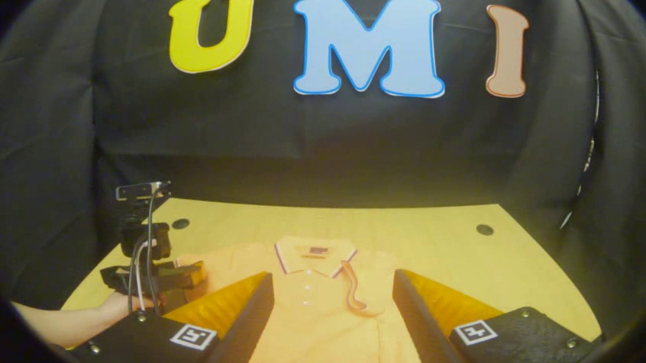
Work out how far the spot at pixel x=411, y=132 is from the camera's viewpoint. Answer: Approximately 56.0 cm.
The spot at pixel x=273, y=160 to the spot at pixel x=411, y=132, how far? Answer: Close to 35.7 cm.
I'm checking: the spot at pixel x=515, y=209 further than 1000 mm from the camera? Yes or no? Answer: No.
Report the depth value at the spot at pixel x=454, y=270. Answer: Roughly 42.3 cm from the viewpoint.
